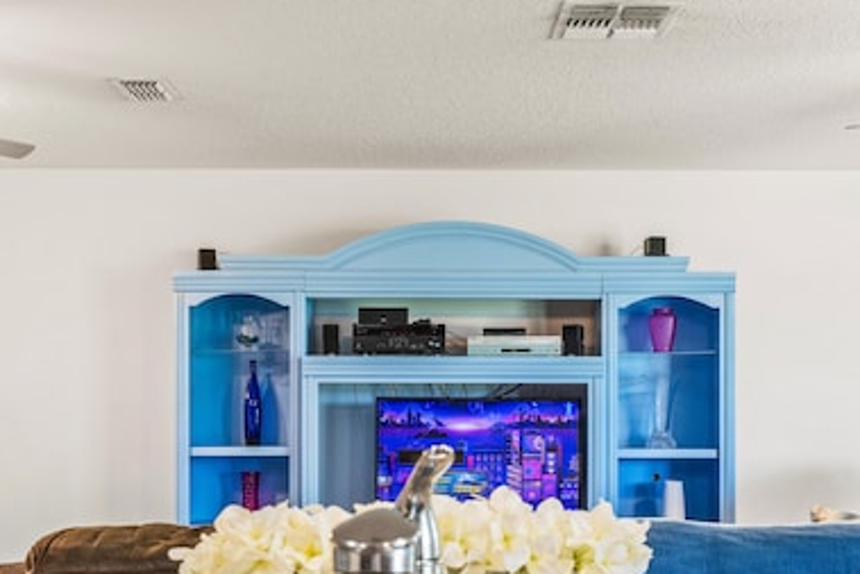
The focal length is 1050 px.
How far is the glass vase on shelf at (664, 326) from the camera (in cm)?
503.1
